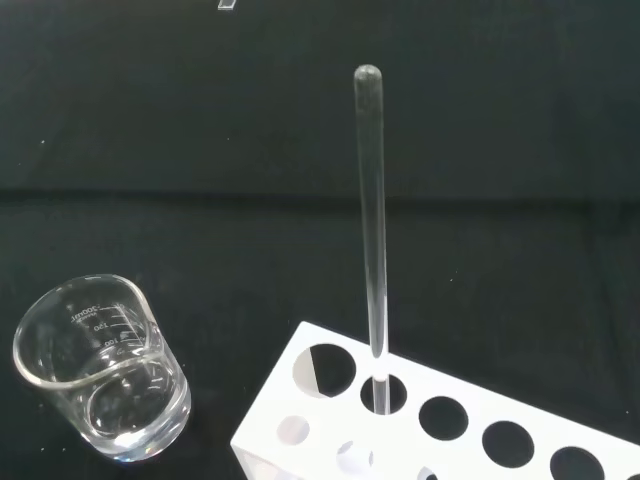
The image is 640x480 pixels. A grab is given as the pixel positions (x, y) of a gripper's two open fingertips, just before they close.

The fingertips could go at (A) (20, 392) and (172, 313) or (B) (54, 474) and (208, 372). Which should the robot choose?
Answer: A

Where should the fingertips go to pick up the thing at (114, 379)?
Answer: [[22, 409], [172, 309]]

